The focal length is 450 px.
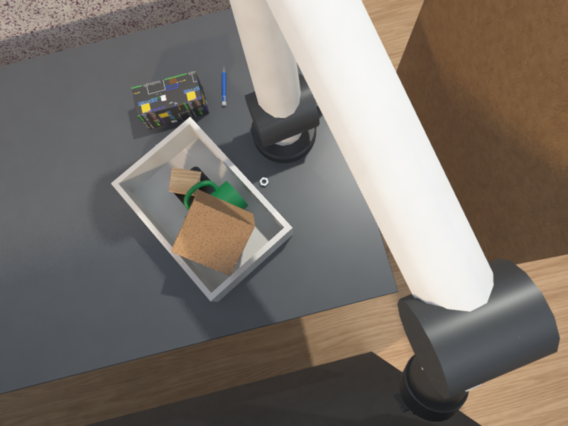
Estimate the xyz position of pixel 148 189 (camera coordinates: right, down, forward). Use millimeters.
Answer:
(-283, -48, 943)

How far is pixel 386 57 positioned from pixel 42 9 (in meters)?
0.981

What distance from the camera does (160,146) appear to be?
884 mm

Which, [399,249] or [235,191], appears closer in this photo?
[399,249]

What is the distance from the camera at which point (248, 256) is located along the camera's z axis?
35.66 inches

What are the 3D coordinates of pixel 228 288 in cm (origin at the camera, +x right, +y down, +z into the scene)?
(-10.4, 14.4, 86.1)

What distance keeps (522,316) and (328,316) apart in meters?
1.292

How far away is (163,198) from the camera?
36.91 inches

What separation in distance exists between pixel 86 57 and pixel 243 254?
22.55 inches

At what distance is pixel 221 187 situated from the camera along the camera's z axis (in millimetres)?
880

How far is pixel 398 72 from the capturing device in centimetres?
153.9

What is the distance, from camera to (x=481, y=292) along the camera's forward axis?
411 mm

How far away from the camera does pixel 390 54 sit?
6.105 ft

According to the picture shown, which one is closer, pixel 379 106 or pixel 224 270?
pixel 379 106

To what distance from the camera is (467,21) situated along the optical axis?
39.60 inches

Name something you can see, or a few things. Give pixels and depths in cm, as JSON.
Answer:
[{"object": "pen", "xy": [224, 87], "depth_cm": 97.5}, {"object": "block", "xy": [183, 180], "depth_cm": 88.5}, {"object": "box", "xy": [214, 233], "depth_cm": 77.5}]

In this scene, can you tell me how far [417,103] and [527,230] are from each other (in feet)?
1.990

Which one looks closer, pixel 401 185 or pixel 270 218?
pixel 401 185
